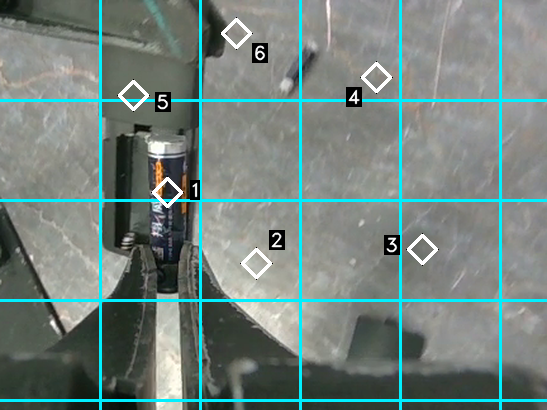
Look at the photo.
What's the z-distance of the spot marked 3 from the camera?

around 14.1 inches

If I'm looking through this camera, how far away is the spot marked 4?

around 15.9 inches

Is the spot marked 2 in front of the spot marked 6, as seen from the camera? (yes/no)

yes

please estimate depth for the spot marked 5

around 7.4 inches

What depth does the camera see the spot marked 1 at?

around 5.4 inches

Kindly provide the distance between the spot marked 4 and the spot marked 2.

around 6.2 inches

